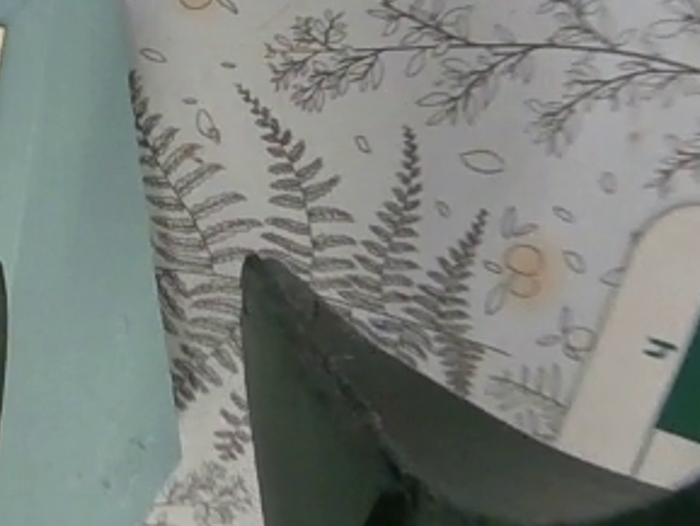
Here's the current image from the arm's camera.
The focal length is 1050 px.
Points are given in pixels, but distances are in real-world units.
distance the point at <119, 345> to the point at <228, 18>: 9 cm
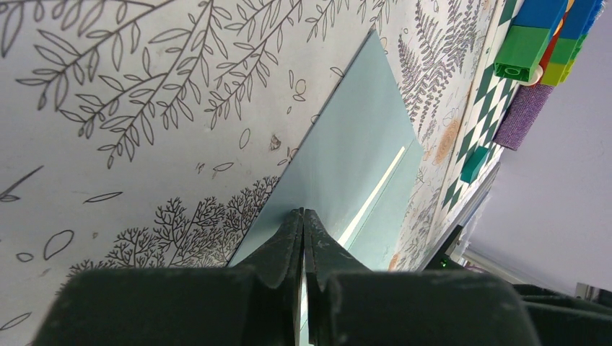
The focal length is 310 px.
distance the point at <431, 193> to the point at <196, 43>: 31 cm
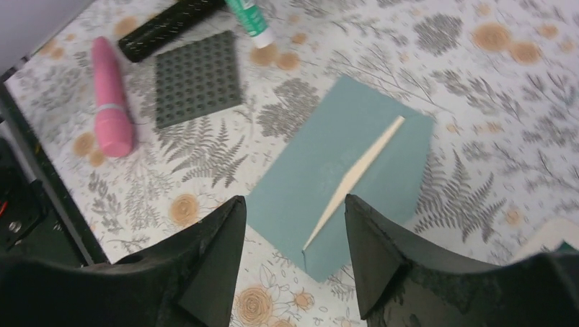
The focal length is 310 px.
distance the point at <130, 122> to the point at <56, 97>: 19 cm
